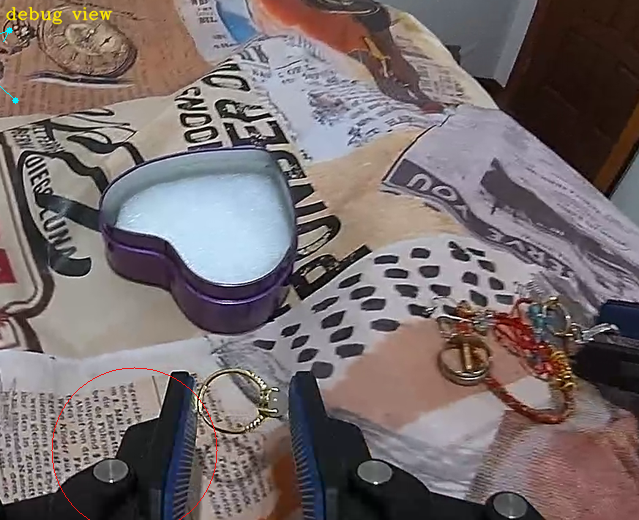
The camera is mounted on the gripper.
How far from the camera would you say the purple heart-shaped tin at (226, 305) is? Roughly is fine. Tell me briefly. About 19 cm from the camera.
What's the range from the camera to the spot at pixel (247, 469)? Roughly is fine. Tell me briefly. Roughly 16 cm.
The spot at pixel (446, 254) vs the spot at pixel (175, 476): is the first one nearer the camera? no
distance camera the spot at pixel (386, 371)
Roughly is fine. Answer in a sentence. The depth is 16 cm.
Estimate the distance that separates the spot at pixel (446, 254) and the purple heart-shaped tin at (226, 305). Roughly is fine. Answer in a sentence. I get 11 cm.
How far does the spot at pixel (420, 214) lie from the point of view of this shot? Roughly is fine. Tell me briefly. 24 cm or so.
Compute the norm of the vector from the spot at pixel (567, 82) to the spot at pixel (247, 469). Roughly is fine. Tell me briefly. Looks like 217 cm.
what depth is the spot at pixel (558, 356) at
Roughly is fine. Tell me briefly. About 18 cm from the camera.
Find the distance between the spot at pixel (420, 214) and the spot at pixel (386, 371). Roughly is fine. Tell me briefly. About 10 cm, straight-line.
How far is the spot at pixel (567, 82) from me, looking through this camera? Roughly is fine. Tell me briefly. 173 cm, roughly.
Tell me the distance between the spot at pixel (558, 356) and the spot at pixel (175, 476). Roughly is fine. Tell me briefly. Looks like 18 cm.
